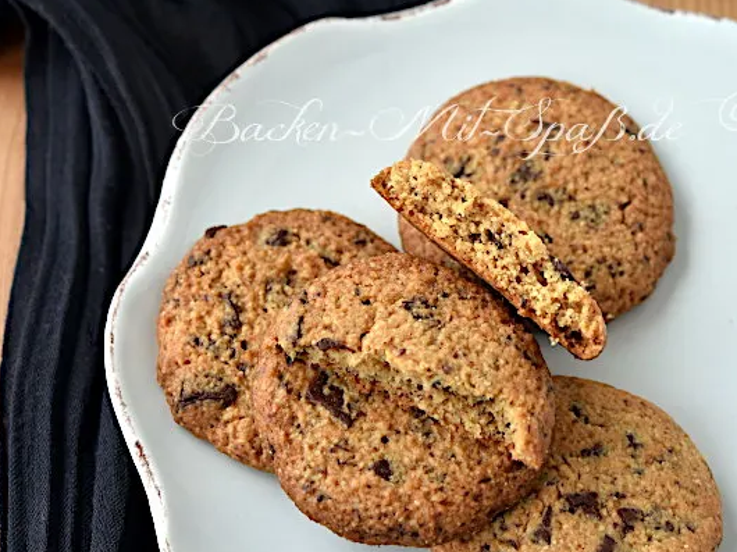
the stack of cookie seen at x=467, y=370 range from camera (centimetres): 48.3
